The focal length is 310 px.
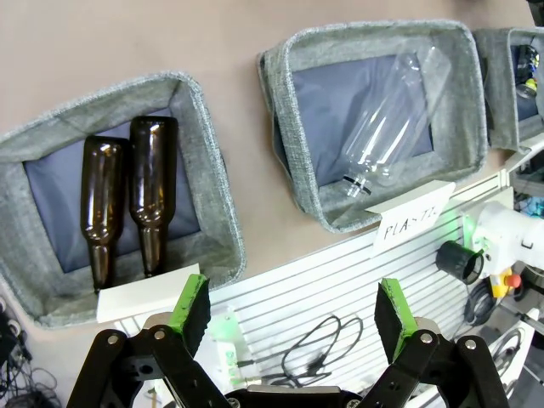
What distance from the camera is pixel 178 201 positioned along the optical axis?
369mm

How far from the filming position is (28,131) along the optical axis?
21.8 cm

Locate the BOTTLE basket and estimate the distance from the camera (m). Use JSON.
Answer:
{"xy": [212, 171], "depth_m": 0.286}

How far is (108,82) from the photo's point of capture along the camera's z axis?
0.320m

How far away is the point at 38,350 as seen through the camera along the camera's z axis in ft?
3.472

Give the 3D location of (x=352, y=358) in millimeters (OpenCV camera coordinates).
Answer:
(197, 367, 679)

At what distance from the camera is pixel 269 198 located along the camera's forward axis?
401 millimetres

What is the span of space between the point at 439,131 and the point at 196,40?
373mm

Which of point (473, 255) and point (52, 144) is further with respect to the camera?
point (473, 255)

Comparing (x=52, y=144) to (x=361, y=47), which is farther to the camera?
(x=361, y=47)

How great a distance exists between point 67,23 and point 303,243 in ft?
1.466

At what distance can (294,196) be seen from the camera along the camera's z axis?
1.324 feet

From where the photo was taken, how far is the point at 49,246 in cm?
33.5

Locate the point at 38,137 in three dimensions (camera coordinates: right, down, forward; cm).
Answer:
(-23.4, -7.2, 24.1)

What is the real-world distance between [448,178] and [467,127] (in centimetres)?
8.2

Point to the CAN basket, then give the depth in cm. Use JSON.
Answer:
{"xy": [501, 84], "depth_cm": 37.3}

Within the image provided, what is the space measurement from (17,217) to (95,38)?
24.6 cm

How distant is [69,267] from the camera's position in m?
0.349
